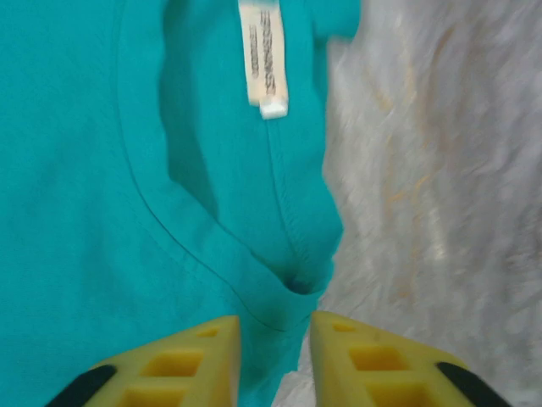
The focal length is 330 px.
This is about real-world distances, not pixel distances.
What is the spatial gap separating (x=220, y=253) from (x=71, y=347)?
64 millimetres

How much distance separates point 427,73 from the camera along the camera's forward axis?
161 millimetres

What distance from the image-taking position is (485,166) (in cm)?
17.0

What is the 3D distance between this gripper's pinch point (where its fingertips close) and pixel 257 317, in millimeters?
40

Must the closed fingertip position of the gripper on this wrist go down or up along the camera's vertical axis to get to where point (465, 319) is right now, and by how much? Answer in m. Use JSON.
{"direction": "down", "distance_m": 0.028}

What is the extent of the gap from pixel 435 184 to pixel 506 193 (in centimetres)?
4.0

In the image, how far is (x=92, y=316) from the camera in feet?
0.394

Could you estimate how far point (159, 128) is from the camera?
4.61 inches

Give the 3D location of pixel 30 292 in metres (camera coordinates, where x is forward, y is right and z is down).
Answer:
(0.115, -0.085, 0.031)

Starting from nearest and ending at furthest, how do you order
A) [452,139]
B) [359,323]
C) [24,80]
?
[359,323] < [24,80] < [452,139]

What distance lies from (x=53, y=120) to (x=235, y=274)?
84mm

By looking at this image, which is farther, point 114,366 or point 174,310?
point 174,310

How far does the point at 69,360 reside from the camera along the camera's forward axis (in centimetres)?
12.1

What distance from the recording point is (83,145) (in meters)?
0.114

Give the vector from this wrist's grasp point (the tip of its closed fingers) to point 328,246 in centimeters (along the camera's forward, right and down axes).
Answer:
(4.1, 2.2, -1.8)

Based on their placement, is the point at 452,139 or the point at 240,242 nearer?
the point at 240,242

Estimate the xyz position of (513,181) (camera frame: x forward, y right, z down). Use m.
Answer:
(0.172, 0.127, -0.012)

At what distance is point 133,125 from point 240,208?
4.8 centimetres

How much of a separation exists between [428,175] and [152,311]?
143 mm

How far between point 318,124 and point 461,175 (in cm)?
9.0

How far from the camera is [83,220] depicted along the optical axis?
0.117 m

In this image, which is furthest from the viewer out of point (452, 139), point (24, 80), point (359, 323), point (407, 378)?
point (452, 139)

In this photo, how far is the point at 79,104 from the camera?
113mm

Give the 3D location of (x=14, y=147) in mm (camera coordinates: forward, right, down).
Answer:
(110, -86, -19)

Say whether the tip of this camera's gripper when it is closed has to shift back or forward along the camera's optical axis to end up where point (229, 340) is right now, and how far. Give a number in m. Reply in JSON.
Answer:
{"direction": "back", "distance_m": 0.019}

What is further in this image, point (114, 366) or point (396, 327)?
point (396, 327)

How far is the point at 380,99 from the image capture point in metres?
0.161
